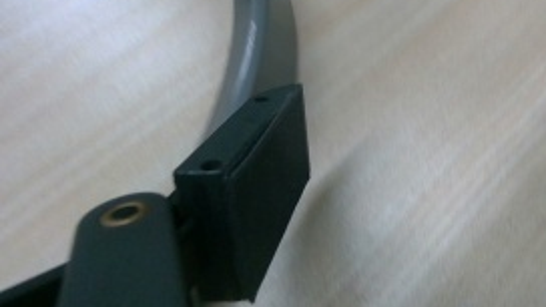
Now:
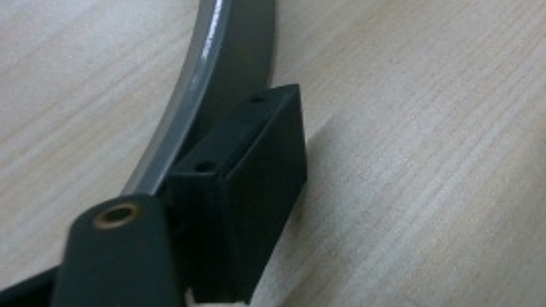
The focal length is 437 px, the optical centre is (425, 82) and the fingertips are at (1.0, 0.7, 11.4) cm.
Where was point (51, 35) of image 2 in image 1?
[88, 76]
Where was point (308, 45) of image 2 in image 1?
[326, 89]
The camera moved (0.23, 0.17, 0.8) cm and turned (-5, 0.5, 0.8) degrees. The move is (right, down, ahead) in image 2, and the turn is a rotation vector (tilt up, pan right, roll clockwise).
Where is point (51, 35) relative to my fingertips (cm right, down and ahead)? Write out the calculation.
Match in image 1: (88, 76)
Lens distortion: small
Without the rotation = (88, 76) rotated by (5, -0.5, -0.8) degrees = (80, 42)
Disparity in x = 80 − 51 = 29 px
Pixels from centre = 80 − 425 = -345 px
Depth = (focal length × move right − pixels from centre × move ahead) / disparity = (437 × 0.23 − (-345) × 0.8) / 29 = (100.51 − (-276)) / 29 = 376.51 / 29 = 13.0 cm
Right of the camera ≈ -11.3 cm
Down from the camera ≈ -1.4 cm
Offset = (right, down, depth) − fingertips = (-11.3, -1.4, 13.0) − (1.0, 0.7, 11.4) = (-12.3, -2.1, 1.6) cm
Would closing now pinch that exact spot? no
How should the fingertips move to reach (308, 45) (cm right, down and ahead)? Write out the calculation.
Match in image 1: (326, 89)
Lens distortion: small
Without the rotation = (326, 89) rotated by (5, -0.5, -0.8) degrees = (322, 52)
Disparity in x = 322 − 308 = 14 px
Pixels from centre = 322 − 425 = -103 px
Depth = (focal length × move right − pixels from centre × move ahead) / disparity = (437 × 0.23 − (-103) × 0.8) / 14 = (100.51 − (-82.4)) / 14 = 182.91 / 14 = 13.1 cm
Right of the camera = (x − centre x) × depth / focal length = (308 − 425) × 13.1 / 437 = -3.5 cm
Down from the camera = (y − centre y) × depth / focal length = (45 − 82) × 13.1 / 437 = -1.1 cm
Offset = (right, down, depth) − fingertips = (-3.5, -1.1, 13.1) − (1.0, 0.7, 11.4) = (-4.5, -1.8, 1.7) cm
Would closing now pinch that exact spot? no
